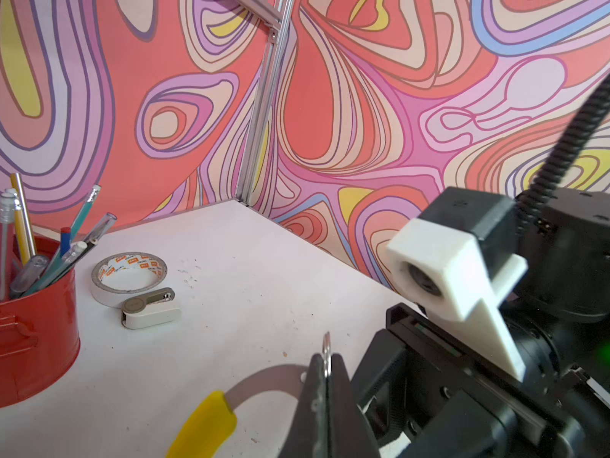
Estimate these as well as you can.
**Which of the two, the spot at pixel (x=290, y=183) or the spot at pixel (x=493, y=17), is further from the camera?**
spot at pixel (x=290, y=183)

**Which of the two, the spot at pixel (x=503, y=341) or the spot at pixel (x=421, y=160), is further from the camera?**
spot at pixel (x=421, y=160)

**Which of the two, the spot at pixel (x=325, y=187) or the spot at pixel (x=398, y=120), is further from the camera?**
spot at pixel (x=325, y=187)

